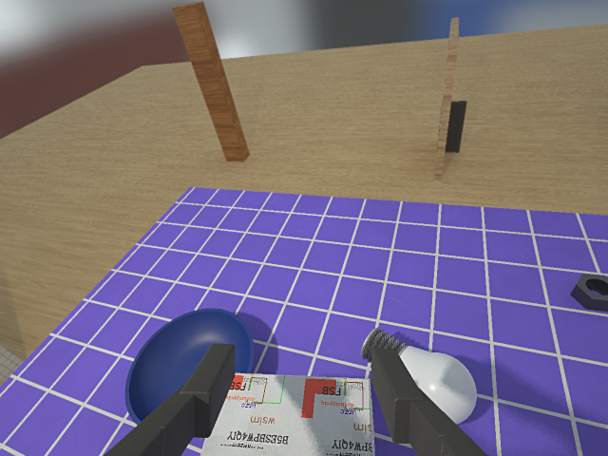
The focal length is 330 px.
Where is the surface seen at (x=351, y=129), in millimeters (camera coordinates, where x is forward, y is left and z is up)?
(2496, -360, 737)

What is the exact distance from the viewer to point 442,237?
0.342m

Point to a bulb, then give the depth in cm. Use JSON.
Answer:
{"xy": [431, 374], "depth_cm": 20.3}

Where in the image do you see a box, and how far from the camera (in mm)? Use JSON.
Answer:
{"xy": [294, 417], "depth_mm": 162}

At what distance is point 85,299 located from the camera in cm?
36.0

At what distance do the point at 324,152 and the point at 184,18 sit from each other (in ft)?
3.678

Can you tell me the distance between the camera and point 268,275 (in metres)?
0.342

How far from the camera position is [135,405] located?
24.1cm

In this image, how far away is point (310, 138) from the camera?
250.4 centimetres

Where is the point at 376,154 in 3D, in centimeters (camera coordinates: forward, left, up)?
(217.5, -47.5, 48.1)

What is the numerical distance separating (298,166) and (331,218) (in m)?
1.869

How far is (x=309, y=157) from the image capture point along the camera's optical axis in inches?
90.23

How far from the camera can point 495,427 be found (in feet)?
0.699

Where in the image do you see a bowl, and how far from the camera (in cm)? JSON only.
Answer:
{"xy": [182, 356], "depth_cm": 28.3}

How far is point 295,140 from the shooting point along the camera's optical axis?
251.9cm

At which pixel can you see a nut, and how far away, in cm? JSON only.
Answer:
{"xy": [589, 297], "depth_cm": 25.5}

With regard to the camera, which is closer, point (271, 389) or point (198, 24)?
point (271, 389)

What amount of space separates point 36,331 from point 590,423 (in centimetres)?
194.2

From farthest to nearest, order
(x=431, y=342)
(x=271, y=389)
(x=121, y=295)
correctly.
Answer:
(x=121, y=295) > (x=431, y=342) > (x=271, y=389)

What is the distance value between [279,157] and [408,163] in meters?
0.883

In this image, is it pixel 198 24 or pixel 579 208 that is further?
pixel 198 24
